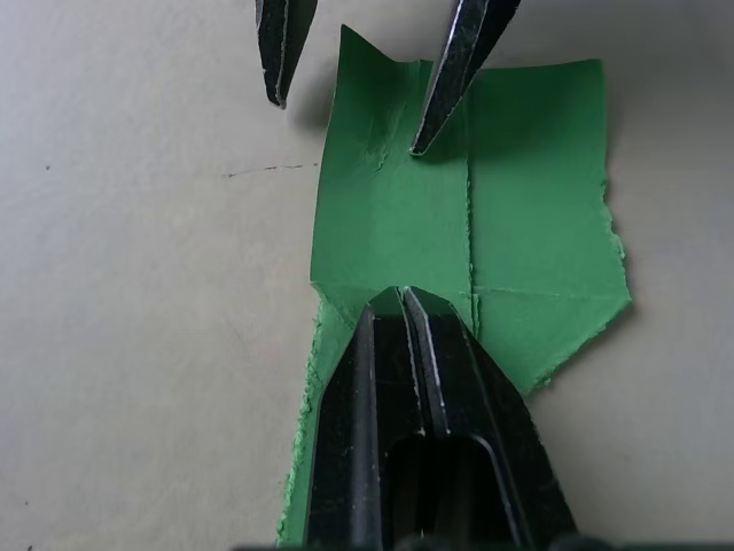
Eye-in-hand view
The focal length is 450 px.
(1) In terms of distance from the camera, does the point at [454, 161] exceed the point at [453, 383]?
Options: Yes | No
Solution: Yes
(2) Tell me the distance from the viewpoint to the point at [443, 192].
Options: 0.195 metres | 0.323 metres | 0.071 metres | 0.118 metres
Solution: 0.118 metres
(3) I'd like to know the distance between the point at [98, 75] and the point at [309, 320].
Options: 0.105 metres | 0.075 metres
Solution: 0.105 metres
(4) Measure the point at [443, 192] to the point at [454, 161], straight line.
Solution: 0.011 metres
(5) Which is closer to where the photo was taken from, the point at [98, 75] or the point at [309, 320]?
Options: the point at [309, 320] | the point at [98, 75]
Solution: the point at [309, 320]
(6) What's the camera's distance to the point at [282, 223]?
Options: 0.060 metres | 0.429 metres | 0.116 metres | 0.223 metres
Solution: 0.116 metres
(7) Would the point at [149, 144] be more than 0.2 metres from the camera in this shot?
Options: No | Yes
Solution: No
